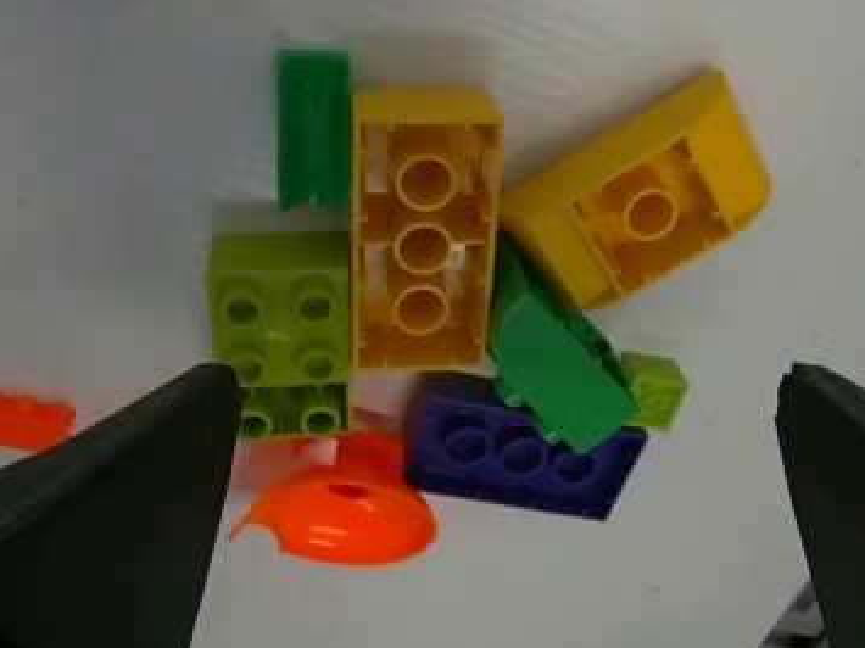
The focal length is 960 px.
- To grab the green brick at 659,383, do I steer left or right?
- I'm going with right.
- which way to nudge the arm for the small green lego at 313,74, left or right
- Going by the photo, left.
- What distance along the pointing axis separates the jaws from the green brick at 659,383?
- Looks like 5.6 centimeters.
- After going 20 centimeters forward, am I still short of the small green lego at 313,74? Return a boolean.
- False
